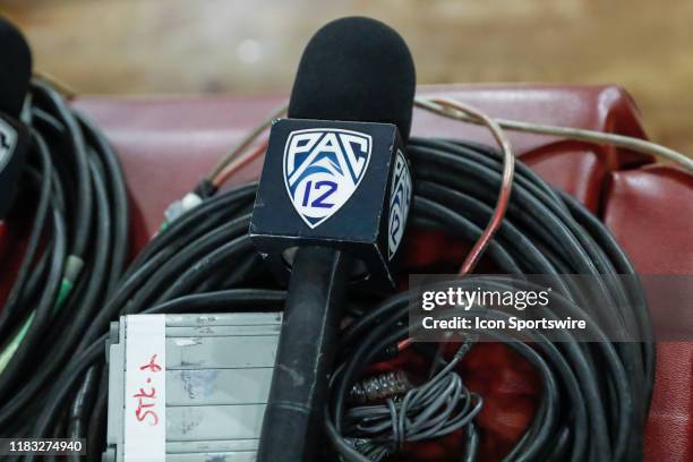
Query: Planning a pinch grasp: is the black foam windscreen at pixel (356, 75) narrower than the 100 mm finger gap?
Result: Yep.
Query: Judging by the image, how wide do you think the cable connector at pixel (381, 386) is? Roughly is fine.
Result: 13 mm.
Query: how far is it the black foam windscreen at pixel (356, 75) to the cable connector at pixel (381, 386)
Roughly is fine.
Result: 177 mm.
